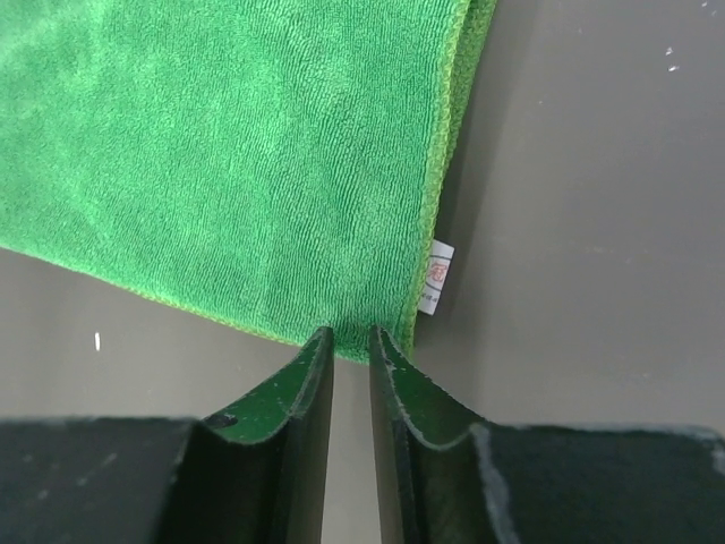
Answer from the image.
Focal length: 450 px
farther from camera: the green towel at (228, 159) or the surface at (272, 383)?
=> The green towel at (228, 159)
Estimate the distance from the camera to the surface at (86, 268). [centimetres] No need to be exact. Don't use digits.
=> Nineteen centimetres
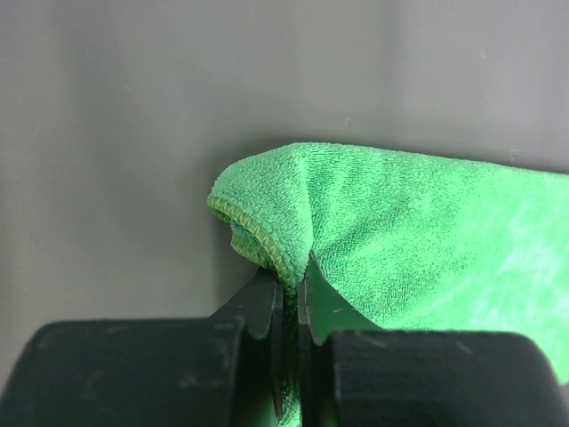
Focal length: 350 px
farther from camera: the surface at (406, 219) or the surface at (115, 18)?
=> The surface at (406, 219)
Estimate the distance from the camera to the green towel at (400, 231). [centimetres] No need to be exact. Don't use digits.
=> Fifteen centimetres
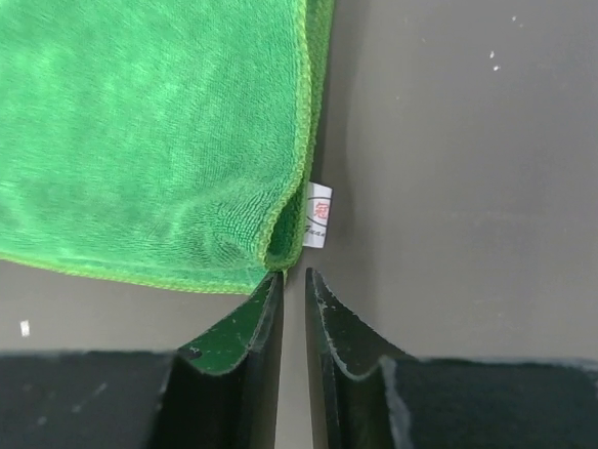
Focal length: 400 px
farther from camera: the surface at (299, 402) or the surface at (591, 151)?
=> The surface at (299, 402)
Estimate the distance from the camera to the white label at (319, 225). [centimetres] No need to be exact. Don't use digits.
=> Sixteen centimetres
